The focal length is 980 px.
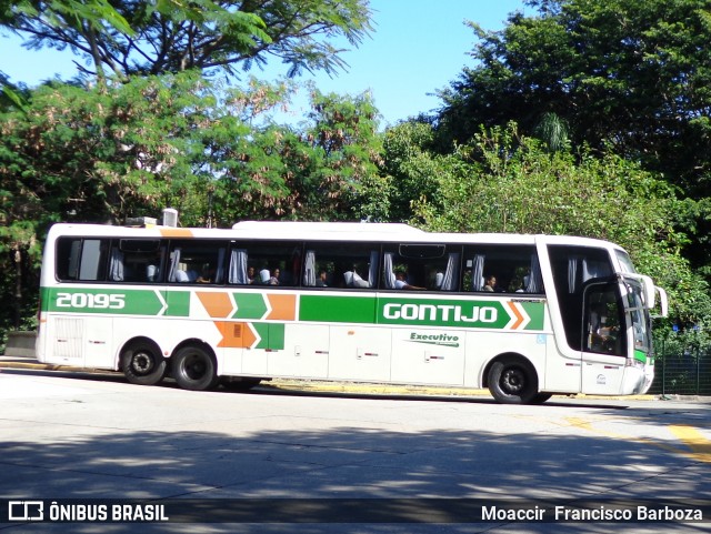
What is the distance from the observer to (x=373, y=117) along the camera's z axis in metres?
32.3

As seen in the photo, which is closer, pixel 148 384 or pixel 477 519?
pixel 477 519

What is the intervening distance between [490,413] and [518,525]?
906 centimetres

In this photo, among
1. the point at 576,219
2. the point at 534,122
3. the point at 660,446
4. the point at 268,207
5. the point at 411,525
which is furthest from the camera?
the point at 534,122

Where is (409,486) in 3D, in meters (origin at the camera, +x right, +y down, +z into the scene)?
(0.50, 2.04, 9.06)

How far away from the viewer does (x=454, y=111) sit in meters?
39.2

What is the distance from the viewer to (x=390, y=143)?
35.4 metres

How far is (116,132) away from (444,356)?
1295cm

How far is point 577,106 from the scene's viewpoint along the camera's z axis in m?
37.8

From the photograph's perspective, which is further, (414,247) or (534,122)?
(534,122)

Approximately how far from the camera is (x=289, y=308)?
2052 cm

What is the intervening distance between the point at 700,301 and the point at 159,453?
23.8m

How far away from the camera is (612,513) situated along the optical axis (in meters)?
7.99

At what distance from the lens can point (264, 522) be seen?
7.41 meters

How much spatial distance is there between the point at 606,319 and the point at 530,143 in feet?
39.0

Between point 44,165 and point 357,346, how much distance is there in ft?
46.6

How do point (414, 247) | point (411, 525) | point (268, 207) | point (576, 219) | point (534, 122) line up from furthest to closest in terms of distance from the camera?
point (534, 122) > point (268, 207) > point (576, 219) > point (414, 247) > point (411, 525)

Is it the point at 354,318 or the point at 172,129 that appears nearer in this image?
the point at 354,318

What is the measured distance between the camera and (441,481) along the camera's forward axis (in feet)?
30.9

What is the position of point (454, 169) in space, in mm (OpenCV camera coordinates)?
(3359, -3302, 33062)

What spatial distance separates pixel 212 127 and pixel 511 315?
44.0 ft

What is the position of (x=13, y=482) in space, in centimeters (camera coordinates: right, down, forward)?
(-311, 196, 891)

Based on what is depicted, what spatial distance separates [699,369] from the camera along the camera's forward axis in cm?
2769
